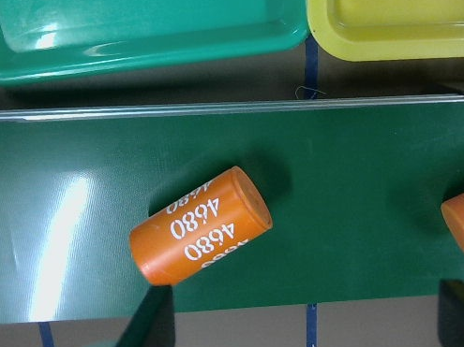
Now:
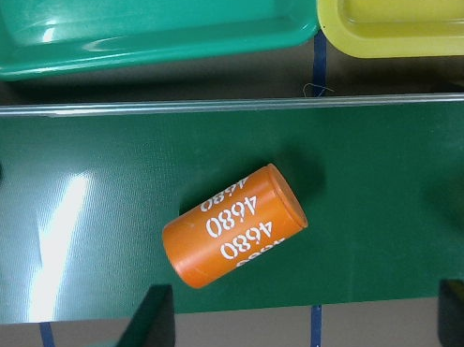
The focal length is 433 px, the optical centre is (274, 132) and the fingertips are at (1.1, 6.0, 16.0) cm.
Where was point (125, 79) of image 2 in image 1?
[121, 83]
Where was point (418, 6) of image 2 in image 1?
[409, 9]
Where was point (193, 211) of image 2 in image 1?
[159, 214]
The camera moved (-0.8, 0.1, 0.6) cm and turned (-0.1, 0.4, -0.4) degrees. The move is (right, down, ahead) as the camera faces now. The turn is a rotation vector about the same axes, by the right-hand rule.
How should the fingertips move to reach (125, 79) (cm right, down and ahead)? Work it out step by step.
Match in image 1: (121, 83)
Lens distortion: small
With the camera's turn undone = (121, 83) rotated by (0.1, -0.4, 0.4) degrees = (118, 81)
Parallax in x = 118 - 125 = -7 px, too small to triangulate
Estimated depth: about 33.0 cm
Right of the camera = (x - centre x) * depth / focal length = (125 - 274) * 33.0 / 433 = -11.4 cm
Down from the camera = (y - centre y) * depth / focal length = (79 - 132) * 33.0 / 433 = -4.0 cm
From the fingertips = (right, down, depth) - fingertips = (-11.4, -4.0, 33.0) - (1.1, 6.0, 16.0) = (-12.5, -10.0, 17.0) cm
Between the fingers? no
